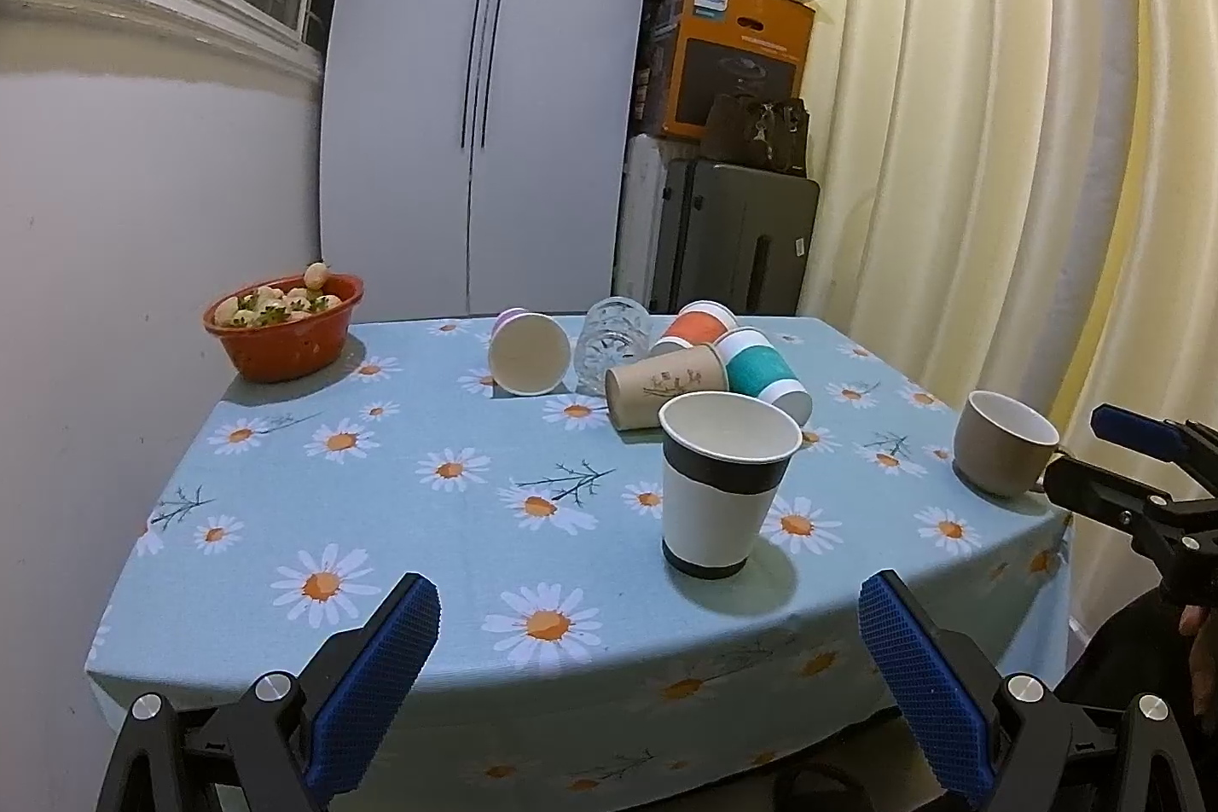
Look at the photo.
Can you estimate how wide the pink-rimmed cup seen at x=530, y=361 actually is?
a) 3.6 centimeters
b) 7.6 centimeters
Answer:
b)
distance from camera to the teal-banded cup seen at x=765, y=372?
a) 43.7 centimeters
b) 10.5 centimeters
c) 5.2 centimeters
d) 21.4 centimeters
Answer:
a)
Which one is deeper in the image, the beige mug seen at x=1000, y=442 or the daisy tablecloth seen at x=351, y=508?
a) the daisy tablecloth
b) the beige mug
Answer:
b)
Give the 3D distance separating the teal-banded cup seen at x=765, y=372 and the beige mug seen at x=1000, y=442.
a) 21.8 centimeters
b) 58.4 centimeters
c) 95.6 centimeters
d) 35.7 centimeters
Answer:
a)
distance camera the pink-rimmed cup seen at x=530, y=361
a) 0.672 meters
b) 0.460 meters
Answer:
b)
